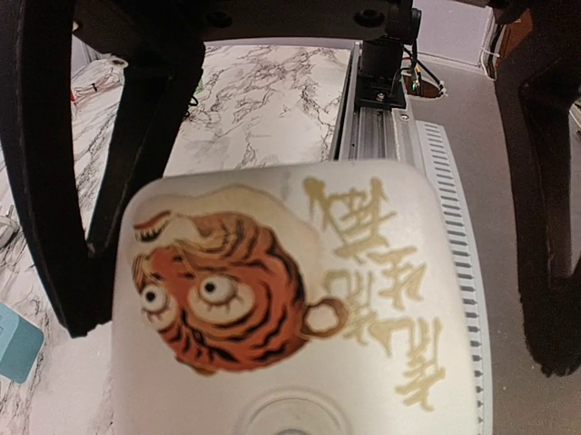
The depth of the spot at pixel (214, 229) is 1.7 in.
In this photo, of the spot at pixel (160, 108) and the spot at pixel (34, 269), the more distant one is the spot at pixel (34, 269).
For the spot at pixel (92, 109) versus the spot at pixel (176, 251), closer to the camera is the spot at pixel (176, 251).
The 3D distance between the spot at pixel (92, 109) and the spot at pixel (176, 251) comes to 21.2 in.
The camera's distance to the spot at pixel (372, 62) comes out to 15.1 in.
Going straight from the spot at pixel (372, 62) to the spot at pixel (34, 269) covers 18.8 in.
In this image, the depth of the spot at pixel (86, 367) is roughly 6.4 in.
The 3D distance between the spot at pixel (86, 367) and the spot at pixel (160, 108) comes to 7.7 in.
